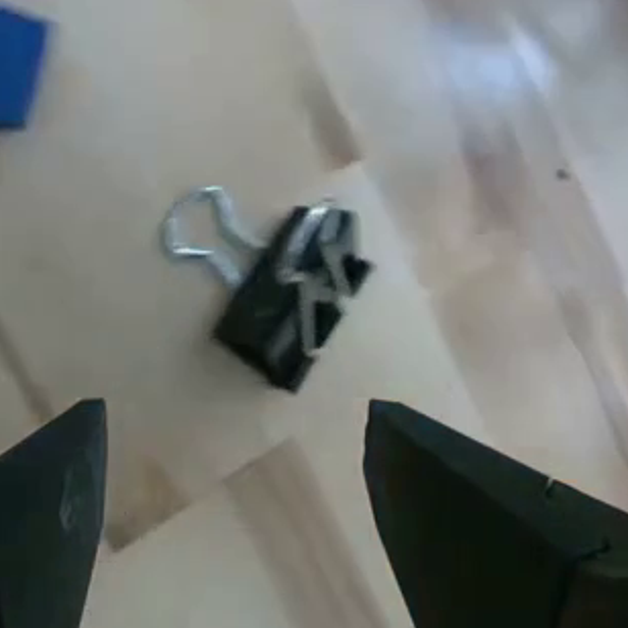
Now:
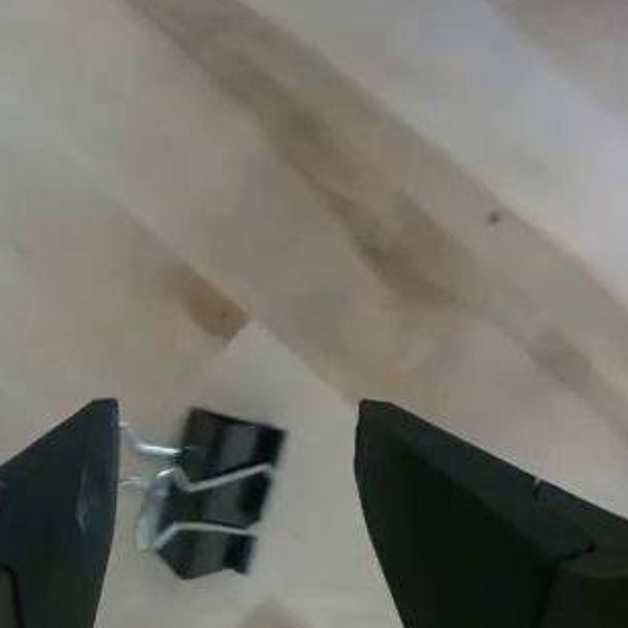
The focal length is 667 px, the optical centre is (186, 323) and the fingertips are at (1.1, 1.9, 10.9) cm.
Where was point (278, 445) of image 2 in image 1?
[361, 274]
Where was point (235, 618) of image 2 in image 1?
[255, 450]
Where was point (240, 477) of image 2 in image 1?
[327, 287]
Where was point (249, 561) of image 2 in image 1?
[300, 385]
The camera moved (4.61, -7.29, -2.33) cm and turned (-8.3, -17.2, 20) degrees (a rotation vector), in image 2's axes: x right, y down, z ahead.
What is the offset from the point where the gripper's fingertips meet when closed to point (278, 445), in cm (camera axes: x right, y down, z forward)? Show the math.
In image 1: (361, 274)
Lens distortion: small
Without the rotation = (361, 274) rotated by (8.3, 17.2, -20) degrees = (554, 57)
Shift in y = 57 - 445 = -388 px
Pixels from centre = 57 - 323 = -266 px
Depth = (focal length × move down - pixels from centre × move ahead) / shift = (667 × (-7.29) - (-266) × (-2.33)) / (-388) = (-4862.43 - 619.78) / (-388) = -5482.21 / (-388) = 14.1 cm
Right of the camera = (x - centre x) × depth / focal length = (278 - 186) × 14.1 / 667 = 1.9 cm
Down from the camera = (y - centre y) × depth / focal length = (445 - 323) × 14.1 / 667 = 2.6 cm
From the fingertips = (right, down, depth) - fingertips = (1.9, 2.6, 14.1) - (1.1, 1.9, 10.9) = (0.8, 0.7, 3.2) cm
Between the fingers? no
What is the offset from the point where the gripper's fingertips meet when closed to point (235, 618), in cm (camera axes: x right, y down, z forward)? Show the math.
In image 1: (255, 450)
Lens distortion: small
Without the rotation = (255, 450) rotated by (8.3, 17.2, -20) degrees = (491, 290)
Shift in y = 290 - 618 = -328 px
Pixels from centre = 290 - 323 = -33 px
Depth = (focal length × move down - pixels from centre × move ahead) / shift = (667 × (-7.29) - (-33) × (-2.33)) / (-328) = (-4862.43 - 76.89) / (-328) = -4939.32 / (-328) = 15.1 cm
Right of the camera = (x - centre x) × depth / focal length = (235 - 186) × 15.1 / 667 = 1.1 cm
Down from the camera = (y - centre y) × depth / focal length = (618 - 323) × 15.1 / 667 = 6.7 cm
From the fingertips = (right, down, depth) - fingertips = (1.1, 6.7, 15.1) - (1.1, 1.9, 10.9) = (0.0, 4.8, 4.2) cm
Between the fingers? no
